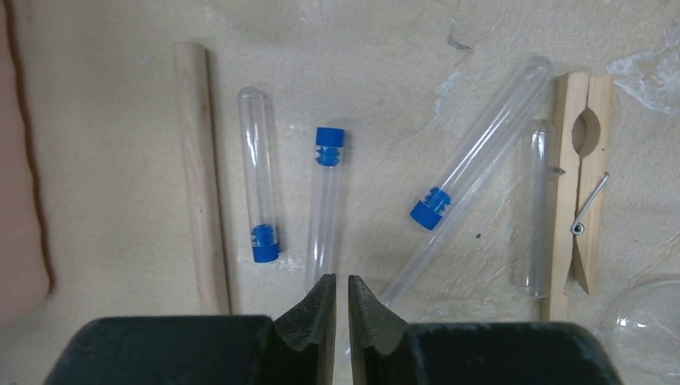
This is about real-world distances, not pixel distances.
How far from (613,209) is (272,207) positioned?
0.509 ft

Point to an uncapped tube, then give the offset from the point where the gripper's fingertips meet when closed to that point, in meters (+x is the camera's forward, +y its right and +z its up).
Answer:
[536,208], offset (0.008, 0.087, 0.031)

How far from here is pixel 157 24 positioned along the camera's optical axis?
173 millimetres

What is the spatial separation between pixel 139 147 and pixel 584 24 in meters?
0.218

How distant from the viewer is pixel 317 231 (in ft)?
0.570

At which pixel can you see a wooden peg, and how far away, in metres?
(580, 177), 0.141 metres

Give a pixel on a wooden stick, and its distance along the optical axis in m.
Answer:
(200, 177), 0.170 m

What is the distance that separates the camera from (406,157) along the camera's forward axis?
0.161m

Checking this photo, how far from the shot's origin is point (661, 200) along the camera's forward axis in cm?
14.5

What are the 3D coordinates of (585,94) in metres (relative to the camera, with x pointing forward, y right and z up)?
(0.136, 0.095, 0.040)

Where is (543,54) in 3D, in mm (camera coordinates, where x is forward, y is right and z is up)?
(144, 82, 59)

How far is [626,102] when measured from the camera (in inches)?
5.56

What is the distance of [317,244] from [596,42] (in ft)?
0.488

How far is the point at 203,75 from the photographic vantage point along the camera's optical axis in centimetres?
16.6

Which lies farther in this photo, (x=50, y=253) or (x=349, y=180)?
(x=50, y=253)

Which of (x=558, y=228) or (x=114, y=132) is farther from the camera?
(x=114, y=132)

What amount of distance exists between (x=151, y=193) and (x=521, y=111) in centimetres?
19.0

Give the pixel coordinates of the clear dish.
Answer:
[649,322]

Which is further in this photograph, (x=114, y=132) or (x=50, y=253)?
(x=50, y=253)

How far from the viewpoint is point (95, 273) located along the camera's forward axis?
0.206 m

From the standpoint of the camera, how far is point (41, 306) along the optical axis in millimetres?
219
